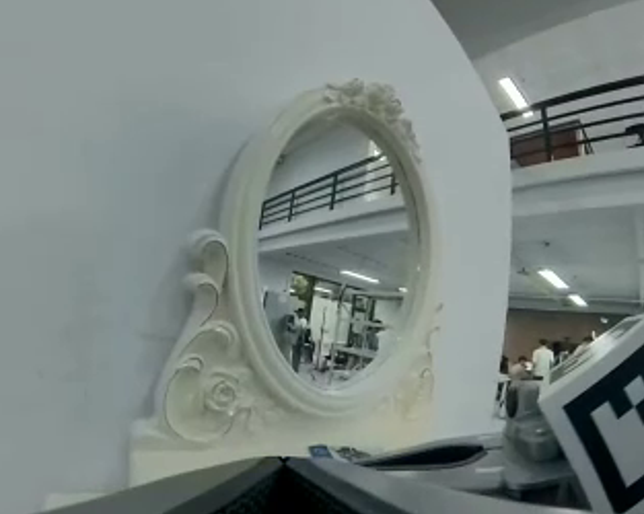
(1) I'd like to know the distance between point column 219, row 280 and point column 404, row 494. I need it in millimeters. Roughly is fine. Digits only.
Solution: 403
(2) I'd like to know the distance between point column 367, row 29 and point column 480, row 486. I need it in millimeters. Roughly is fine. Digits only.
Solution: 975
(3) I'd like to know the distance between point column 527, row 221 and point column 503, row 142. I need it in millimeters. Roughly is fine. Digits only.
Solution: 2384
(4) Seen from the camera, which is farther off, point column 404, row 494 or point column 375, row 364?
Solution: point column 375, row 364
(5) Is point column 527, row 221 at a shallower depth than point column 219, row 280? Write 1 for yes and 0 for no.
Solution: 0
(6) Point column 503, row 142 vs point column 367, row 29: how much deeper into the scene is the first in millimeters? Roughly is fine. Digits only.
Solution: 537
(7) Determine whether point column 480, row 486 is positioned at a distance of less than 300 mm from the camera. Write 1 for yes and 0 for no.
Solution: 1
